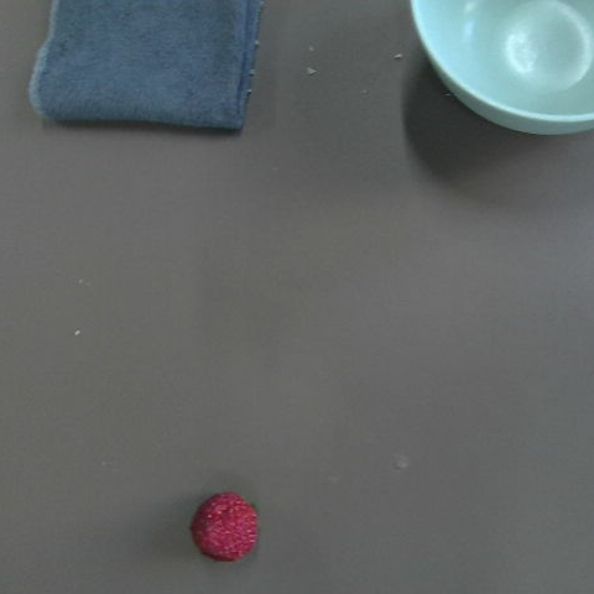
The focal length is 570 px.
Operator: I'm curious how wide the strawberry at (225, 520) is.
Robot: Roughly 3.0 cm.
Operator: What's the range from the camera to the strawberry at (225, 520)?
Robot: Roughly 26.7 cm.
